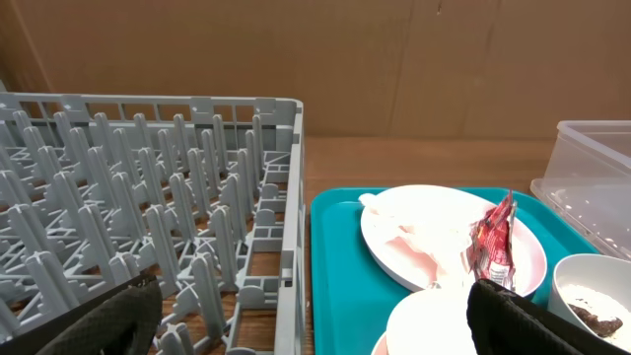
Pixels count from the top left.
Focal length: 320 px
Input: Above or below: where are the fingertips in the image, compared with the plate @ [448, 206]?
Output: below
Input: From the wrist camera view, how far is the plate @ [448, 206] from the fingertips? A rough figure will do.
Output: 35 centimeters
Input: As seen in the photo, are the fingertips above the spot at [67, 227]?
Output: no
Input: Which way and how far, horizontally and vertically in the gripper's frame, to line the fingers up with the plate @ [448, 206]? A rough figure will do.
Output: 17 centimeters right, 14 centimeters down
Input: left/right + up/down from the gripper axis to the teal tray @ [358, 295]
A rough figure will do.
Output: 4 centimeters right, 15 centimeters down
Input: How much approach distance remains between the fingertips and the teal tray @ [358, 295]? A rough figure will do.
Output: 15 centimeters
